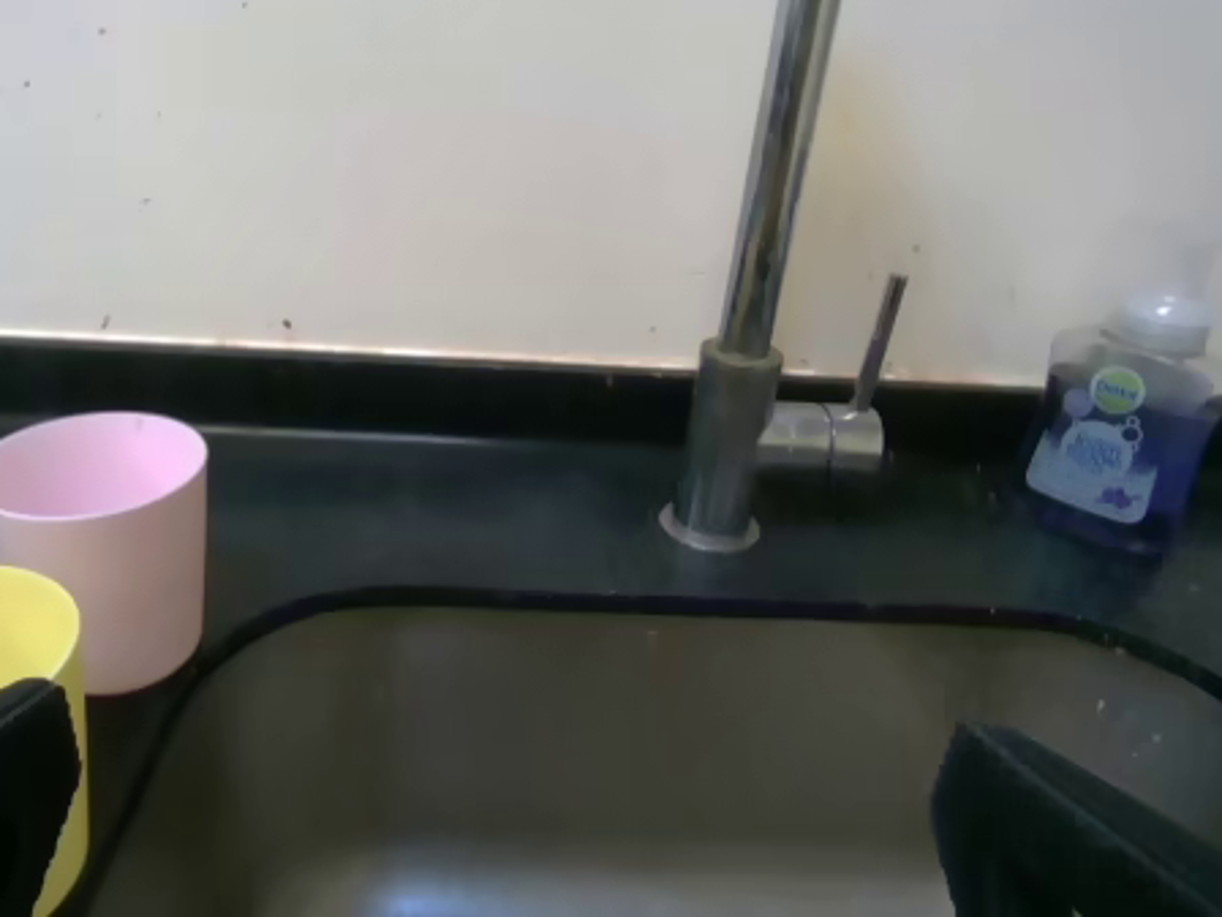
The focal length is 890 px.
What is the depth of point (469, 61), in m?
0.448
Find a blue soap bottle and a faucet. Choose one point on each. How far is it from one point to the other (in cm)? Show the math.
Blue soap bottle: pixel (1141, 395), depth ≈ 42.1 cm
Faucet: pixel (755, 431), depth ≈ 40.6 cm
Difference in the image plane ≈ 19.0 cm
Depth difference = 42.1 − 40.6 = 1.5 cm
Total distance = √(difference in the image plane² + depth difference²) = √(19.0² + 1.5²) = 19.1 cm
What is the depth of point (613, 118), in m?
0.461
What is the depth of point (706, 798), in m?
0.447
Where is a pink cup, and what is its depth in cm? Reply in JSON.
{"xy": [88, 482], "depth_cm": 33.8}
